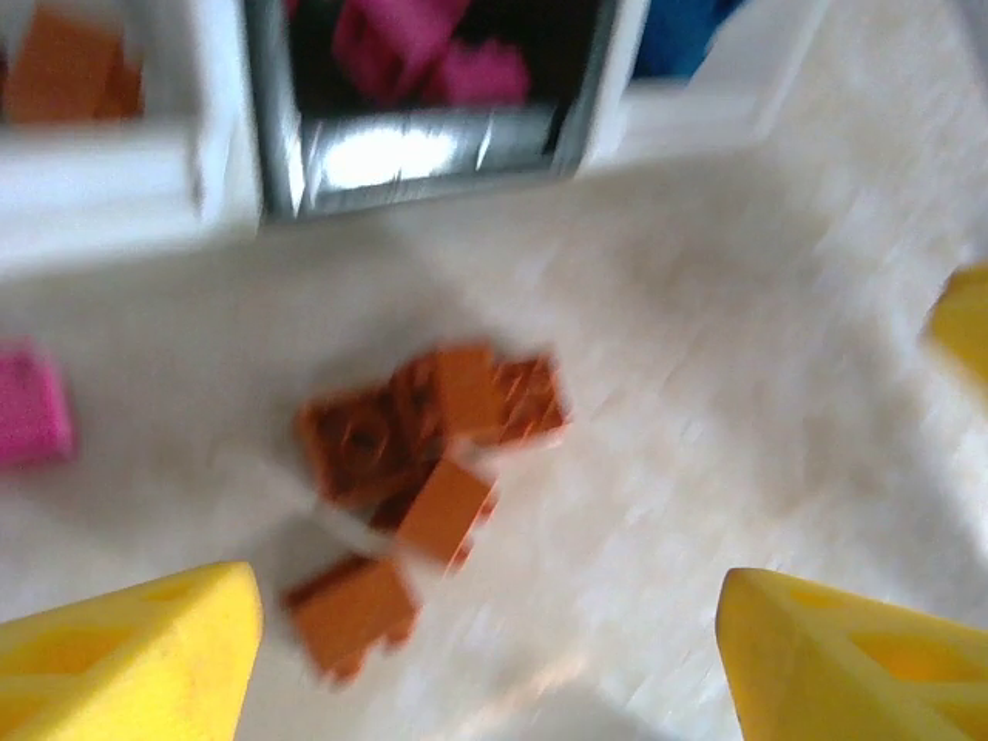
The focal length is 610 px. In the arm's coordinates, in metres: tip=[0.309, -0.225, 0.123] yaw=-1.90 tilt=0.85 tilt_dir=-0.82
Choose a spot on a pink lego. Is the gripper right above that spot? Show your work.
Pink lego: pixel (36, 423)
Going straight down, the gripper lands at: (341, 571)
Error right in the picture ~ -0.074 m
Error up in the picture ~ 0.034 m
Picture right, in the arm's axes = (cos(yaw), sin(yaw)) = (cos(-1.90), sin(-1.90)) = (-0.323, -0.946)
Picture up, in the arm's axes = (-sin(yaw), cos(yaw)) = (0.946, -0.323)
Move = error right * picture right + error up * picture up = -0.074 * (-0.323, -0.946) + 0.034 * (0.946, -0.323) = (0.056, 0.059) m
Goal = tip + move = (0.309, -0.225) + (0.056, 0.059) = (0.365, -0.166) m
Distance to move = sqrt(0.056**2 + 0.059**2) = 0.081 m
Lined up (within 0.02 m)? 0.081 >= 0.02, so no
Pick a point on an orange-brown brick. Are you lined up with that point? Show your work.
Orange-brown brick: pixel (59, 73)
Going straight down, the gripper lands at: (341, 571)
Error right in the picture ~ -0.084 m
Error up in the picture ~ 0.122 m
Picture right, in the arm's axes = (cos(yaw), sin(yaw)) = (cos(-1.90), sin(-1.90)) = (-0.323, -0.946)
Picture up, in the arm's axes = (-sin(yaw), cos(yaw)) = (0.946, -0.323)
Move = error right * picture right + error up * picture up = -0.084 * (-0.323, -0.946) + 0.122 * (0.946, -0.323) = (0.143, 0.040) m
Goal = tip + move = (0.309, -0.225) + (0.143, 0.040) = (0.452, -0.185) m
Distance to move = sqrt(0.143**2 + 0.040**2) = 0.148 m
Lined up (within 0.02 m)? 0.148 >= 0.02, so no
